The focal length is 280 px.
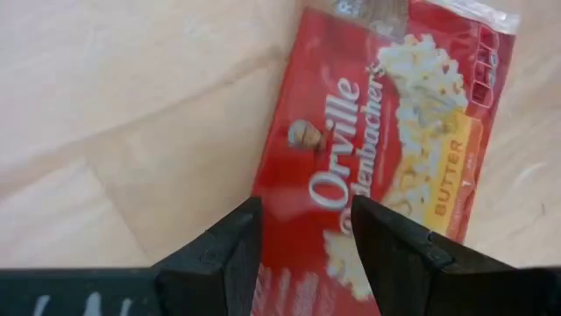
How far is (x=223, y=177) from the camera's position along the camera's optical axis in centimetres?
12.8

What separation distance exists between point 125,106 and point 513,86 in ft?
0.67

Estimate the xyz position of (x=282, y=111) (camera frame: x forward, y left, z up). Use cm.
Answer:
(12.1, 0.0, 2.1)

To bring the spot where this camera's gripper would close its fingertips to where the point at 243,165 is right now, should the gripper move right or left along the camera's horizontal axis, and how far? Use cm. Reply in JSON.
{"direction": "left", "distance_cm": 2.8}

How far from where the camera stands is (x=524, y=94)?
0.16 m

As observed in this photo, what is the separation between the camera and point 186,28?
0.12 metres

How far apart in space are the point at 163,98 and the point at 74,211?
59mm

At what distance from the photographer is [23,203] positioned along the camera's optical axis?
112mm

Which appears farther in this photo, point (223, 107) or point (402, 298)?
point (223, 107)

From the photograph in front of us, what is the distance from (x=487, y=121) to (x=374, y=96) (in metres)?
0.07

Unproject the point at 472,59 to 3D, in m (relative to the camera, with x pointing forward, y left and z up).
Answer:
(0.140, -0.094, 0.051)

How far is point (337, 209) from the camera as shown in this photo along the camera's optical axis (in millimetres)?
123

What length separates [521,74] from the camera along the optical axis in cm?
16.1

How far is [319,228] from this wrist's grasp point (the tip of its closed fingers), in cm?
1.6

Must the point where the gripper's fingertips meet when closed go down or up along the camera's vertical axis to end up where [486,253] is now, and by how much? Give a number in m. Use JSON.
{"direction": "down", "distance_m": 0.033}

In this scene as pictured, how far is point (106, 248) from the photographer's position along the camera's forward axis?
0.12 metres

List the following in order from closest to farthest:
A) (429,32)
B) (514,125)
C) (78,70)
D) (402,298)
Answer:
(402,298), (78,70), (429,32), (514,125)

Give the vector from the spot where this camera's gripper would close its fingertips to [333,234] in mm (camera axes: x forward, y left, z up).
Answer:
(13, -12, -13)

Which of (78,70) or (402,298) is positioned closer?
(402,298)

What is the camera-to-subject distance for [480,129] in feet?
0.46

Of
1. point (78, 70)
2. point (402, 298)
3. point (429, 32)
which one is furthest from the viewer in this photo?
point (429, 32)

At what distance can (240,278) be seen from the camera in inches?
2.88

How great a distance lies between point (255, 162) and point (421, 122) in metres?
0.08

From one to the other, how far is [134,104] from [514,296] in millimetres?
132

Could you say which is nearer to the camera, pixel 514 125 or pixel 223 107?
pixel 223 107

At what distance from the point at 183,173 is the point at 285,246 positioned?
54 millimetres

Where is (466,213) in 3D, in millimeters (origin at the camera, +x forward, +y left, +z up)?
(140, -91, -26)
